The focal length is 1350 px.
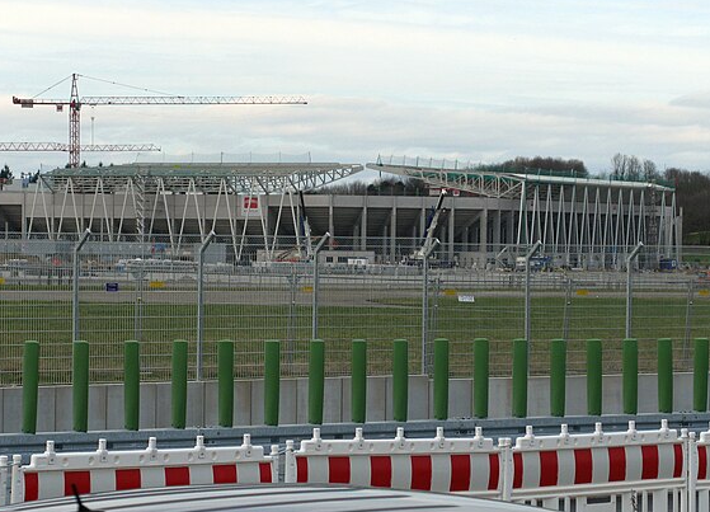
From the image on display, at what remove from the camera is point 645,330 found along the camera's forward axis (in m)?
26.2

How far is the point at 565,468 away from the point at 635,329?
13894 mm

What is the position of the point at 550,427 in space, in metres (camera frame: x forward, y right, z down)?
(15.71, 2.28, 2.00)

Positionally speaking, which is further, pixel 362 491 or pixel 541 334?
pixel 541 334

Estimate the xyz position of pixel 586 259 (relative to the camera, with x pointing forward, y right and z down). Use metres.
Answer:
(22.72, 3.88, 0.07)

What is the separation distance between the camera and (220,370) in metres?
16.2

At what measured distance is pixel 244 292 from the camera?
2045cm

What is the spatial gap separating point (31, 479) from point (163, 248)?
12138 mm

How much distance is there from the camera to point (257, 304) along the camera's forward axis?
67.5ft

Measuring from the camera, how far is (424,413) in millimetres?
19880

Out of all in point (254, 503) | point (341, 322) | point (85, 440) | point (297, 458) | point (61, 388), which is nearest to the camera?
point (254, 503)

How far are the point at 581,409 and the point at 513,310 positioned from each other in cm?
285

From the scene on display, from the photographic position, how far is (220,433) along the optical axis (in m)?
12.9

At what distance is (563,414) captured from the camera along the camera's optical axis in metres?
18.0

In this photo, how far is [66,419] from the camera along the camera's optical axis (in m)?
18.0

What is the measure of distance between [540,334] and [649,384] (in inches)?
186

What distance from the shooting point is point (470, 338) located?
23.6 metres

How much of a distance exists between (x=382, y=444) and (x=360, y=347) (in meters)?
7.96

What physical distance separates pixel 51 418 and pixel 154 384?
4.78ft

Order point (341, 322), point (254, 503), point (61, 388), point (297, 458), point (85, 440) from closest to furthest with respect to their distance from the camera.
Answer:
point (254, 503), point (297, 458), point (85, 440), point (61, 388), point (341, 322)

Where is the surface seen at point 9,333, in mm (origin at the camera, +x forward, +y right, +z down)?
(19395, -4990, 1118)

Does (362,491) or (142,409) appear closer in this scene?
(362,491)

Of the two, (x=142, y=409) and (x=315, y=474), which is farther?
(x=142, y=409)
